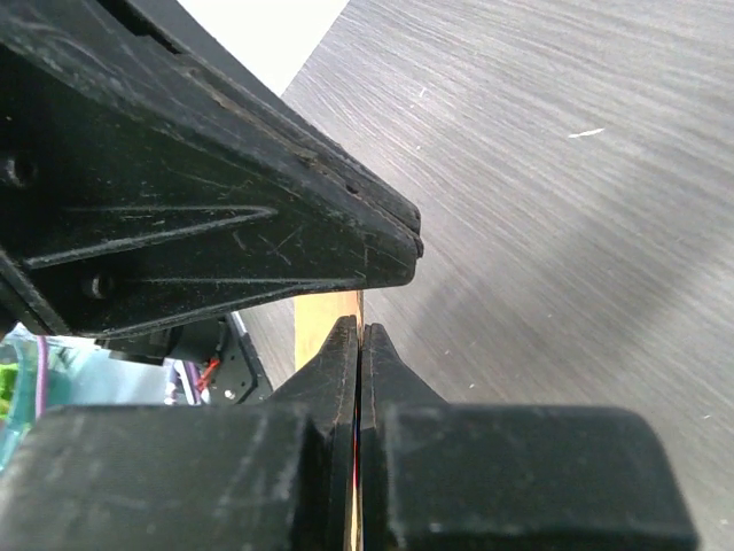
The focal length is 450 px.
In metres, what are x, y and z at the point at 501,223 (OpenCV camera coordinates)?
(0.108, -0.042, 0.366)

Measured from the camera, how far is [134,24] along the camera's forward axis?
0.265 feet

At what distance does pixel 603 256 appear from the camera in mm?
310

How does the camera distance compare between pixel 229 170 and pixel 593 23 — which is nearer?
pixel 229 170

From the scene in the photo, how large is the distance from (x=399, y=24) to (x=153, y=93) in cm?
52.4

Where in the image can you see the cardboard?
(327,327)

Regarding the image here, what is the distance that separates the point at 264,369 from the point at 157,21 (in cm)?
44.6

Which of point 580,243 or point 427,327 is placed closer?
point 580,243

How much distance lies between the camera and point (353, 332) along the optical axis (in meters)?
0.130

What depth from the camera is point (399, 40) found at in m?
0.513

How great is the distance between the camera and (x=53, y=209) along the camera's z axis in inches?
3.64

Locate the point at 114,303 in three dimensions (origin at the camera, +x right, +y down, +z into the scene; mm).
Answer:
(-61, 7, 107)

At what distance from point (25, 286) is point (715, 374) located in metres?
0.319

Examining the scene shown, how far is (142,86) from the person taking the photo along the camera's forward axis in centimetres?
7.3

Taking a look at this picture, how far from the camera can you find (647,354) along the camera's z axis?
278 mm

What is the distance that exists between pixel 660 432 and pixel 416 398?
25.3 centimetres

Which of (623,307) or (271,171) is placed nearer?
(271,171)

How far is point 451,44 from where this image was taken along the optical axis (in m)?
0.461
